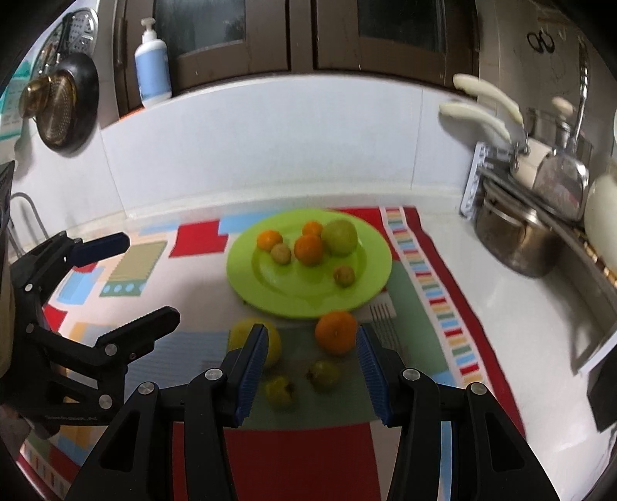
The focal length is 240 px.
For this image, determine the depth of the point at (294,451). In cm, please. 15.1
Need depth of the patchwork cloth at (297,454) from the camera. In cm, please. 14.9
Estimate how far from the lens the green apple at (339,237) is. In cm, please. 30.8
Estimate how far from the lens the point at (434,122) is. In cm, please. 32.6
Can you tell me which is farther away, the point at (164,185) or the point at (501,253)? point at (164,185)
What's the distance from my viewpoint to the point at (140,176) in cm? 34.4
